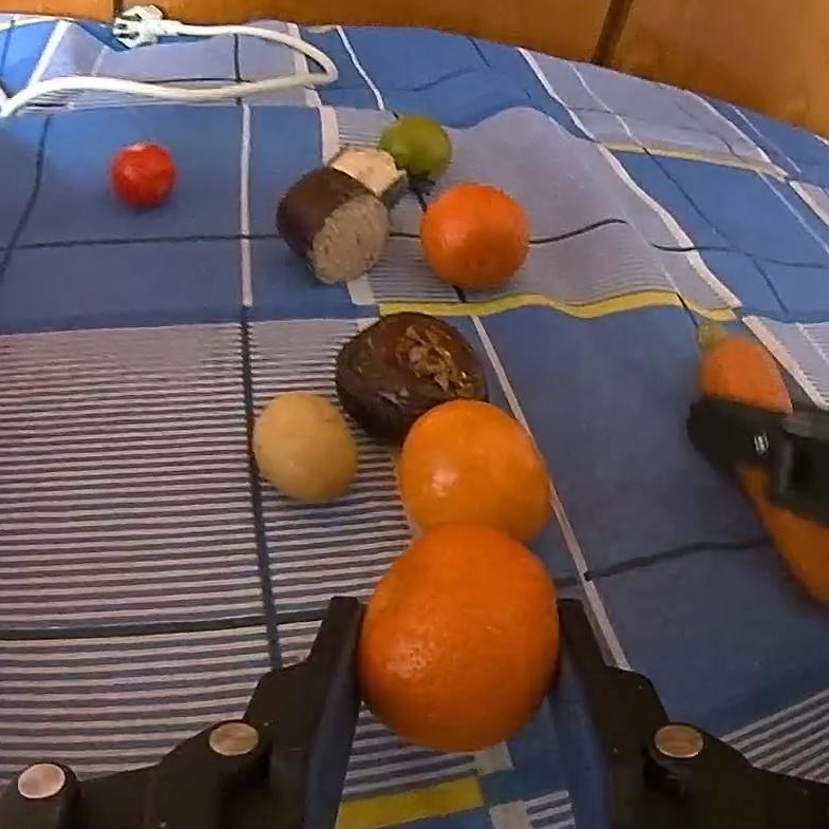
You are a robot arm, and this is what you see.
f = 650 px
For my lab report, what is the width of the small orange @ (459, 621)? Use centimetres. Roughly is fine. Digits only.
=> 3
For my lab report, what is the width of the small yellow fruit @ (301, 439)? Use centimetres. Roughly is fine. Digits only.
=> 3
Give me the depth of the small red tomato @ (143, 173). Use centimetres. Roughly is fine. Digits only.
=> 22
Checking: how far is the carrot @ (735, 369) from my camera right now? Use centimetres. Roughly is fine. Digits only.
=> 20
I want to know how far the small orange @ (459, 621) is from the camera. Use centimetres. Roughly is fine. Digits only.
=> 10
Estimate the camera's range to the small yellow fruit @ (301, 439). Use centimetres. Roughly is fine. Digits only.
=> 15
